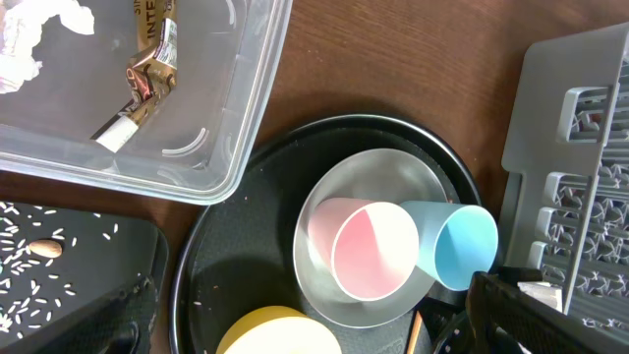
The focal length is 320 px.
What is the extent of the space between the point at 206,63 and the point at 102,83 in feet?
0.260

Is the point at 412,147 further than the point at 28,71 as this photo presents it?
Yes

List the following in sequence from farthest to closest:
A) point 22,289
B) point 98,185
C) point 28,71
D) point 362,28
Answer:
point 362,28 > point 22,289 > point 28,71 > point 98,185

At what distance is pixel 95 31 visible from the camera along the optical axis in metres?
0.235

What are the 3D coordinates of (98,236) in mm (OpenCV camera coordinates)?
(-171, 47, 250)

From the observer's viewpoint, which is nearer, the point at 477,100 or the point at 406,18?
the point at 406,18

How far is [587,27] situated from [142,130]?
0.596 meters

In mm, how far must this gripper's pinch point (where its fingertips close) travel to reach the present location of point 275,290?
233

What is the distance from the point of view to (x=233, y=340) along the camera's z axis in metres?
0.257

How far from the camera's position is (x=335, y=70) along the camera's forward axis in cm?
31.7

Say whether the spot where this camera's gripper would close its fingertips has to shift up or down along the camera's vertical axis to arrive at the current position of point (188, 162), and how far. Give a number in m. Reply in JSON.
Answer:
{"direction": "up", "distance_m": 0.046}

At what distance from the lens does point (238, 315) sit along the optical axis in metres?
0.299

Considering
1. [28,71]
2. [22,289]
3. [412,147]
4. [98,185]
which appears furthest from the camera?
[412,147]

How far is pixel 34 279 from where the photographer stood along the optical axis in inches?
9.32

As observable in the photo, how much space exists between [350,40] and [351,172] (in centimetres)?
13.2

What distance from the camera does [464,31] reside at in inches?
14.75

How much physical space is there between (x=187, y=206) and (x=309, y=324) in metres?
0.147

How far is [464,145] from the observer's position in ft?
1.276

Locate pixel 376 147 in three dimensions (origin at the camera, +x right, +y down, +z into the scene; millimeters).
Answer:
(65, -31, 339)

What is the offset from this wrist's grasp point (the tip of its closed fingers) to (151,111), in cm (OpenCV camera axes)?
(-11.5, -8.0, 12.9)

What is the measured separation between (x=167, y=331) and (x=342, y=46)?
0.310 metres

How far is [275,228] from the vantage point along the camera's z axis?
306 mm

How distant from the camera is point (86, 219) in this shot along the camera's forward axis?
0.246m

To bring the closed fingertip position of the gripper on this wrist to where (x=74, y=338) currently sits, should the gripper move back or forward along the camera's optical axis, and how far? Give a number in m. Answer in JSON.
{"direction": "back", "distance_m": 0.032}

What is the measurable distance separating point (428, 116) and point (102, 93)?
31.6 cm

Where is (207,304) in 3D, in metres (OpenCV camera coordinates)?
(-0.097, 0.115, 0.288)
